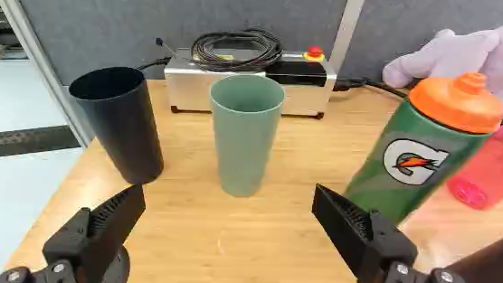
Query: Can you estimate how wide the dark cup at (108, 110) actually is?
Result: 8 centimeters
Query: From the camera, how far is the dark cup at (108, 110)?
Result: 25 centimeters
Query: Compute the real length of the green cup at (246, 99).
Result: 17 centimeters
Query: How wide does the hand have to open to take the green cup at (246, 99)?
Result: 7 centimeters
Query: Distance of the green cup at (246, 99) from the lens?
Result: 31 centimeters
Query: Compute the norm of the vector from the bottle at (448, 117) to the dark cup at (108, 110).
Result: 33 centimeters
